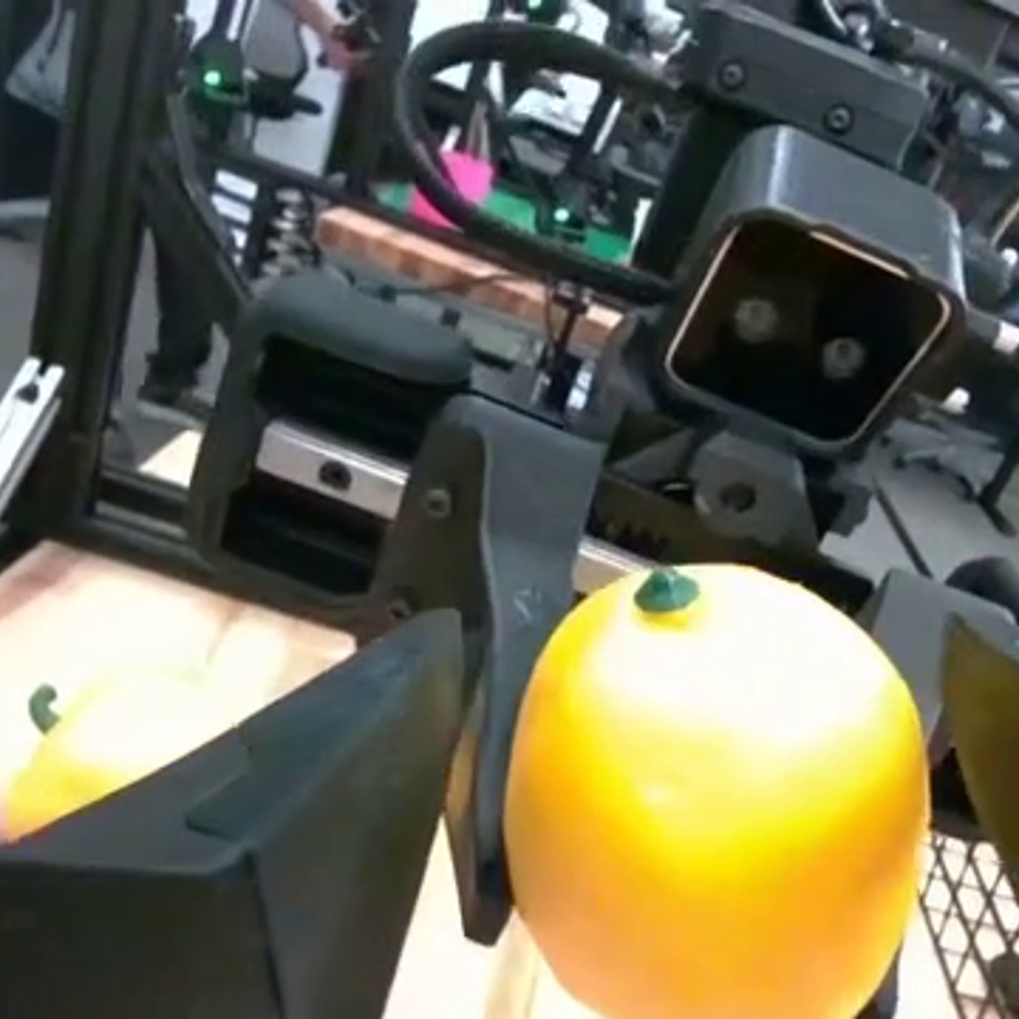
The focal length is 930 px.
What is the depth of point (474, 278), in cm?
150.6
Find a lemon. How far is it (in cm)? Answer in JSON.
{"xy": [717, 751], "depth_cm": 9.3}
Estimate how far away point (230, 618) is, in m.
0.53
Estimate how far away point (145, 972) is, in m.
0.05
